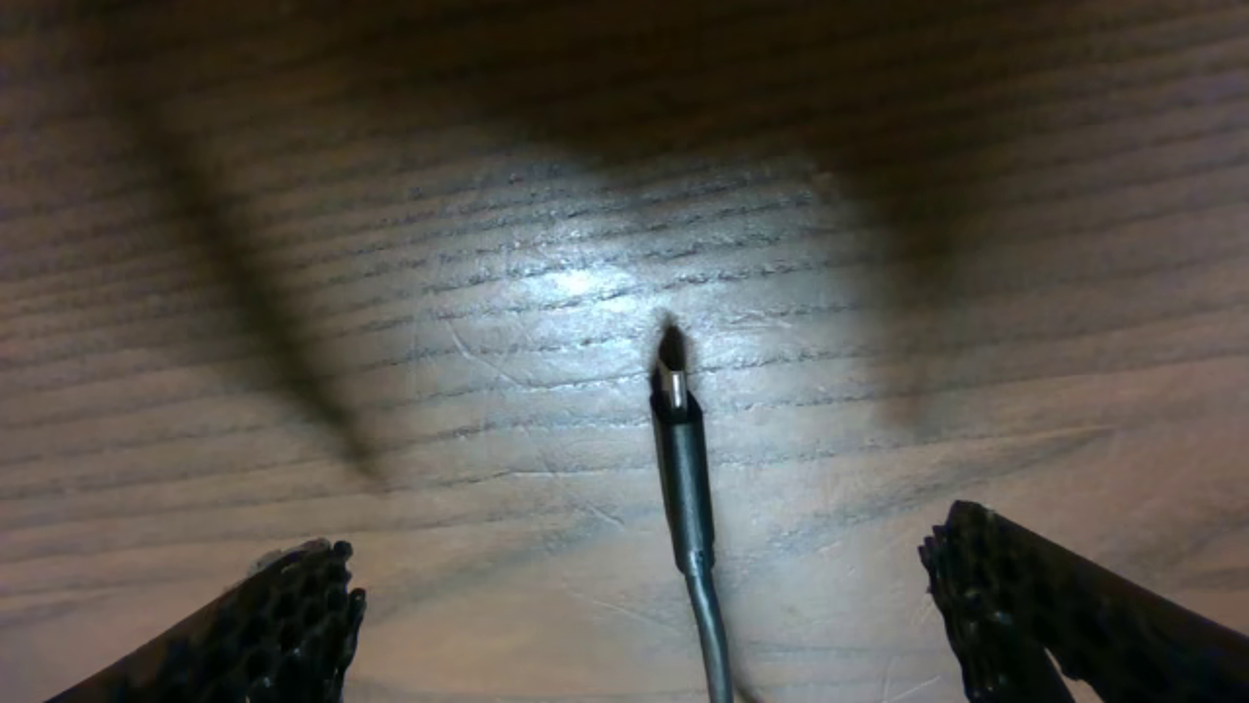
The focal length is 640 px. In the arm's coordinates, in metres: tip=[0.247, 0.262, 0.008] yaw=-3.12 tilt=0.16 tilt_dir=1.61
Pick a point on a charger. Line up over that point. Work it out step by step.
Charger: at (680, 469)
Spot straight below the gripper: (618, 486)
Error right in the image ≈ 0.010 m
Error up in the image ≈ 0.006 m
Image right, in the arm's axes = (cos(yaw), sin(yaw)) = (cos(-3.12), sin(-3.12)) = (-1.000, -0.022)
Image up, in the arm's axes = (-sin(yaw), cos(yaw)) = (0.022, -1.000)
Move = error right × image right + error up × image up = 0.010 × (-1.000, -0.022) + 0.006 × (0.022, -1.000) = (-0.010, -0.006) m
New position = tip + move = (0.247, 0.262) + (-0.010, -0.006) = (0.237, 0.256) m
Length of the move = √((-0.010)² + (-0.006)²) = 0.012 m
Lined up before moving (within 0.02 m)? 0.012 < 0.02, so yes
